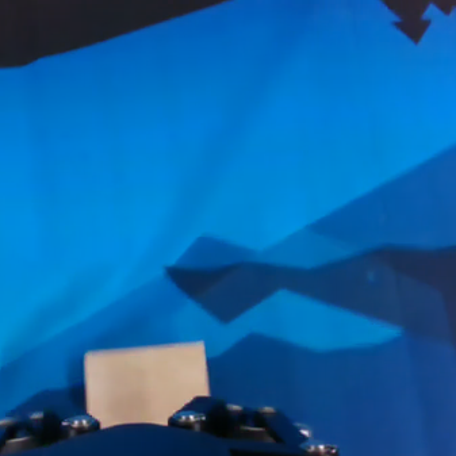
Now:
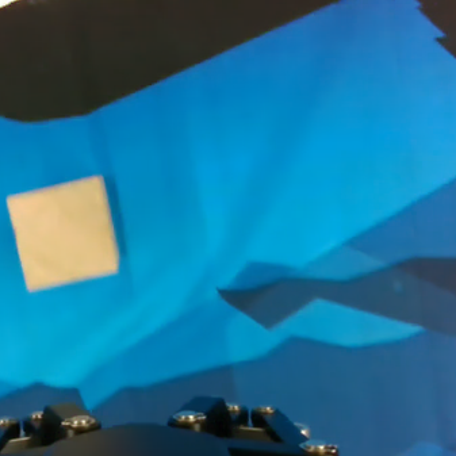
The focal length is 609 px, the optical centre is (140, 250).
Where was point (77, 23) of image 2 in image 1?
out of view
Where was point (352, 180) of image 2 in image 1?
[313, 157]
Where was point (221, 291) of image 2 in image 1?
[170, 271]
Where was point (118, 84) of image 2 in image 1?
[61, 40]
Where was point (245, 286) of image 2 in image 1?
[198, 267]
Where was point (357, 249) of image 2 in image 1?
[323, 233]
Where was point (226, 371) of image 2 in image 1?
hidden
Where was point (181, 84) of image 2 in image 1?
[130, 46]
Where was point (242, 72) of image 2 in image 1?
[195, 39]
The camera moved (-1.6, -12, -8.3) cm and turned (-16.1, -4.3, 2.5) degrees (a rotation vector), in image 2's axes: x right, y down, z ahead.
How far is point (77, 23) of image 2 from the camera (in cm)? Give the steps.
In image 1: out of view, so can't triangulate
Depth by eye ≈ 41.7 cm
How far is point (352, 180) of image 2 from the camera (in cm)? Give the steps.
In image 1: (313, 157)
Lens distortion: small
Without the rotation = (313, 157) rotated by (16.1, 4.3, -2.5) degrees = (374, -46)
Parallax in y = -46 - 180 = -226 px
Pixels from centre = -46 - 250 = -296 px
Depth = (focal length × move down - pixels from centre × move ahead) / parallax = (609 × (-12) - (-296) × (-8.3)) / (-226) = (-7308 - 2456.8) / (-226) = -9764.8 / (-226) = 43.2 cm
